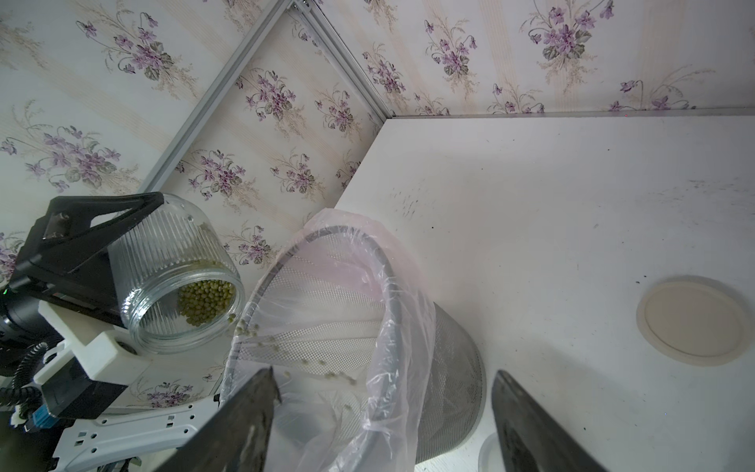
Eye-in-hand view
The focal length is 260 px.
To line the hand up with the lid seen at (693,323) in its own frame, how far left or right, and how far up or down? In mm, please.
It's 341 millimeters to the right and 123 millimeters down.

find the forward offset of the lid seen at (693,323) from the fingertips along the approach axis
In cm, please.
About 15.8 centimeters, forward only.

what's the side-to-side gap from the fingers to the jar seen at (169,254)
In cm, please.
17.0 centimeters to the left, roughly.

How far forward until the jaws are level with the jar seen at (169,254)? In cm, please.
11.8 centimeters in the pointing direction.

